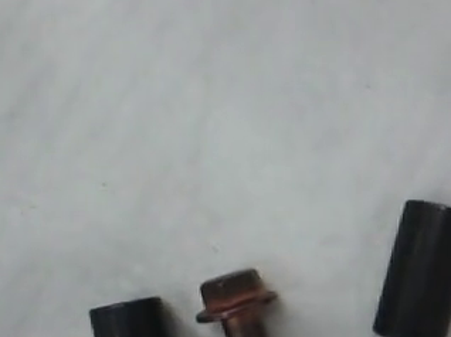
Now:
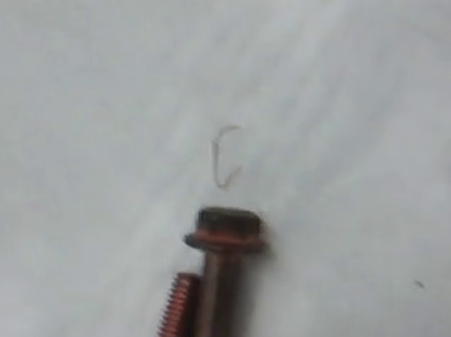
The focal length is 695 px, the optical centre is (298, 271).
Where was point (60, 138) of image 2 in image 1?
out of view
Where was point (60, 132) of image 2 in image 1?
out of view
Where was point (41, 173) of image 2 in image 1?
out of view
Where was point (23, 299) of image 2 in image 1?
out of view
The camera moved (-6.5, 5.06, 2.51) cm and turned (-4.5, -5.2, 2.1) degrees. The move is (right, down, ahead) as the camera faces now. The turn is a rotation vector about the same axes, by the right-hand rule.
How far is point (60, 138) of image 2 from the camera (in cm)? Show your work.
Match in image 1: out of view, so can't triangulate
Estimated depth ≈ 18.1 cm
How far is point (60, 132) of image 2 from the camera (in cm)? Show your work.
Match in image 1: out of view, so can't triangulate
Estimated depth ≈ 18.1 cm
